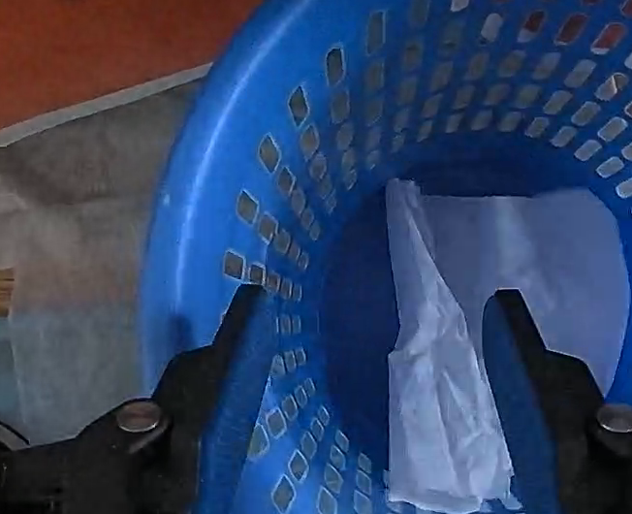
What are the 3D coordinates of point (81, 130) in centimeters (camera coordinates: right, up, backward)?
(-16.6, 8.3, -39.2)

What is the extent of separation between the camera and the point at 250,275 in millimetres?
195

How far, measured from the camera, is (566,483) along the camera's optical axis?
2.79 inches

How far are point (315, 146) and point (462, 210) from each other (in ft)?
0.499

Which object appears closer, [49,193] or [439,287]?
[439,287]

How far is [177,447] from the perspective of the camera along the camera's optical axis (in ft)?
0.268

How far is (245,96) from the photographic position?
0.465 ft

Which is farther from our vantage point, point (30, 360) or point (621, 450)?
point (30, 360)

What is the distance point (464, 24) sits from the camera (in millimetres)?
207

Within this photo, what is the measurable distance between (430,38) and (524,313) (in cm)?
13.9

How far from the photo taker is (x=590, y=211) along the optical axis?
0.332 m

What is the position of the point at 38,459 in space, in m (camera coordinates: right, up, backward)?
(-0.042, -0.032, -0.081)

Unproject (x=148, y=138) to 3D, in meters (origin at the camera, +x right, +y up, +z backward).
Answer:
(-0.115, 0.078, -0.392)

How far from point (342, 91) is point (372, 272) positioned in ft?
0.566

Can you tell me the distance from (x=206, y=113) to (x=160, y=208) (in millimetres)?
25

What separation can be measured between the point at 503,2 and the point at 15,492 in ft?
0.677

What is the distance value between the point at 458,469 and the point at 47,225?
12.14 inches

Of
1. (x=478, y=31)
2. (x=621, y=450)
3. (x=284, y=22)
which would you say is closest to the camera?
(x=621, y=450)

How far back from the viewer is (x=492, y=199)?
13.41 inches

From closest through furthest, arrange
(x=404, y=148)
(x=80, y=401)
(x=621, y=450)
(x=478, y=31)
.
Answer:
(x=621, y=450)
(x=478, y=31)
(x=404, y=148)
(x=80, y=401)

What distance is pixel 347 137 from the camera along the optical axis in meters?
0.250

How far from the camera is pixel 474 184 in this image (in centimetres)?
35.2

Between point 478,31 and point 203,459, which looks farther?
point 478,31
